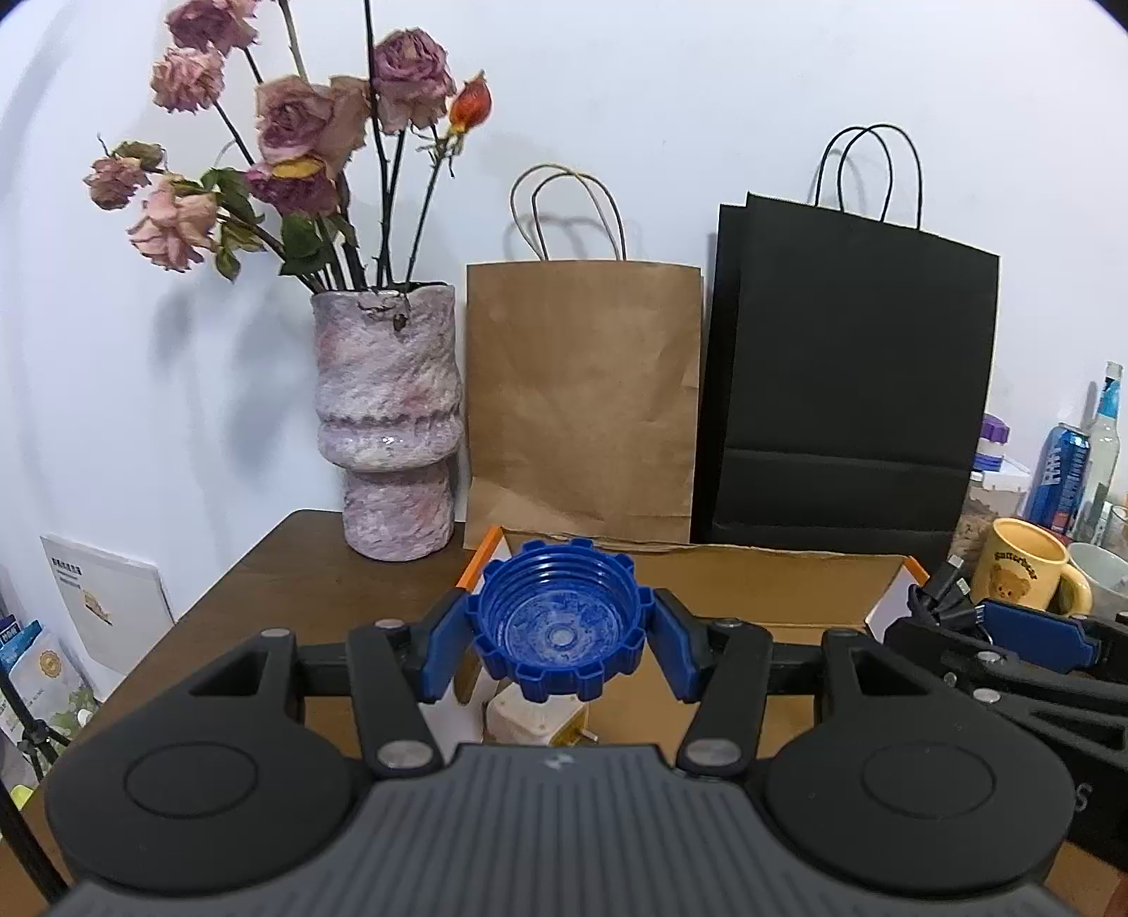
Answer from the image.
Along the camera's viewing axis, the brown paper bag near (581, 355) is 43.0 cm out.
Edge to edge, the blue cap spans 4.8 cm.
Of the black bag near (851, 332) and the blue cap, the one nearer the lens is the blue cap.
